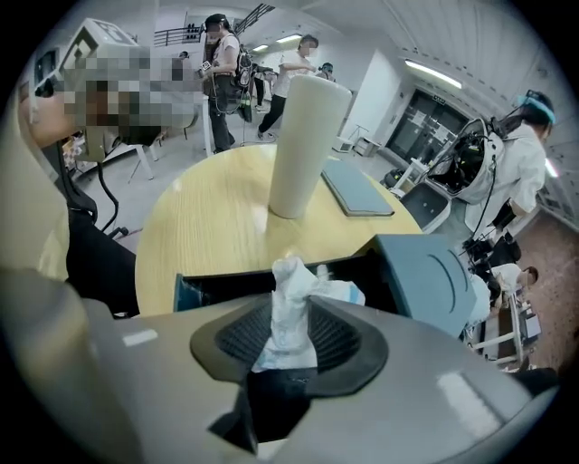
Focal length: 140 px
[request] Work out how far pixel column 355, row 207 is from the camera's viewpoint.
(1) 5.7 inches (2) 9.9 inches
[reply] 2
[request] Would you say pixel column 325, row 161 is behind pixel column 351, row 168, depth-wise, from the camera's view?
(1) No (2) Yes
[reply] 1
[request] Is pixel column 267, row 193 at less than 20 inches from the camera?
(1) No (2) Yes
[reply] 2
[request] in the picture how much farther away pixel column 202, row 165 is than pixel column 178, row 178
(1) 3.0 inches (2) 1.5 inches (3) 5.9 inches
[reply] 2
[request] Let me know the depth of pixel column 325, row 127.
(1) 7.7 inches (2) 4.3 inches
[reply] 2
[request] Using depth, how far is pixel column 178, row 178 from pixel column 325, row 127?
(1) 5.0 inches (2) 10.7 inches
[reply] 2
